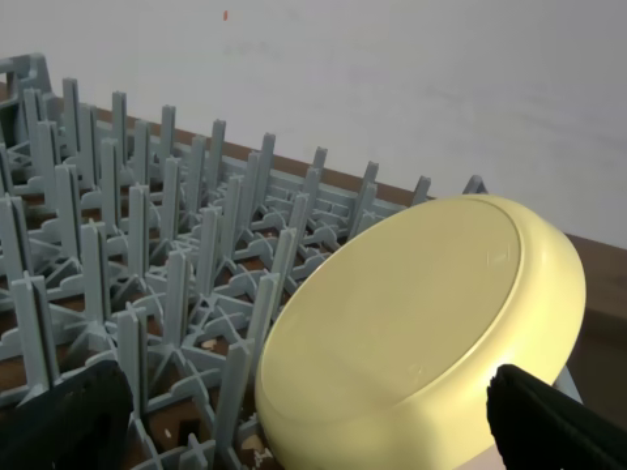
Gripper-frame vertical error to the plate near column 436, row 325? down by 1.5 in
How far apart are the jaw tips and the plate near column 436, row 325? about 3.7 in
